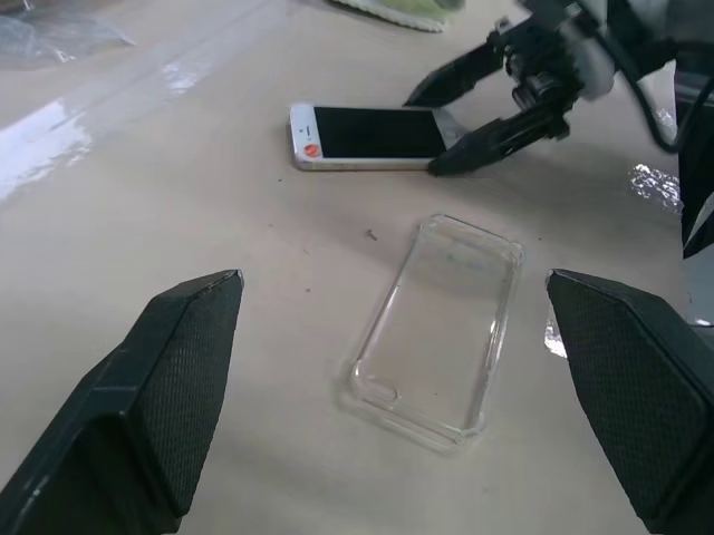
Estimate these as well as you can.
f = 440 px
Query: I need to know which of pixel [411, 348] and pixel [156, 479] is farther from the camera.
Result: pixel [411, 348]
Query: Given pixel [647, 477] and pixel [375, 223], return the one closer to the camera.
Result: pixel [647, 477]
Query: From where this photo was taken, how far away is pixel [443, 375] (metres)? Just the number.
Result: 0.197
